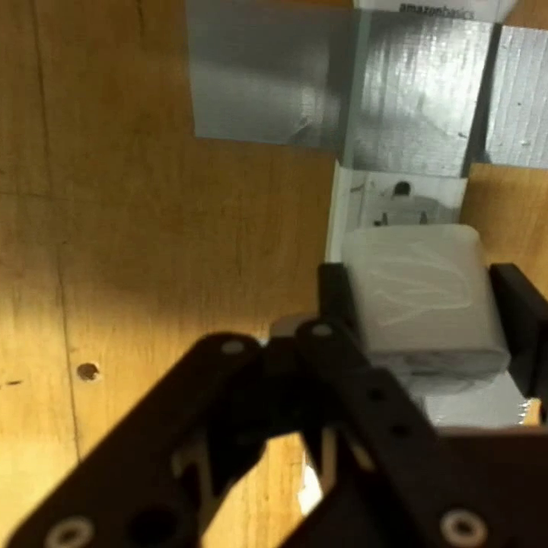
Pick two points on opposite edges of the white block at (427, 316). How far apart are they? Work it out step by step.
Physical size ≈ 5.2 cm
Opposite edges: (406, 224), (446, 394)
Size in pixels = √((446 - 406)² + (394 - 224)²) = 175 px
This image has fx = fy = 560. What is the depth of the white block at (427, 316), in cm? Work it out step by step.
Distance from the camera = focal length × physical size / size in pixels = 560 × 5.2 / 175 = 16.6 cm
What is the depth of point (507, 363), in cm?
14.6
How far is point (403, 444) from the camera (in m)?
0.078
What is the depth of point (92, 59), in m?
0.192
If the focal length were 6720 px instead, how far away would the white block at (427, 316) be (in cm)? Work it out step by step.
Distance from the camera = focal length × physical size / size in pixels = 6720 × 5.2 / 175 = 199.7 cm
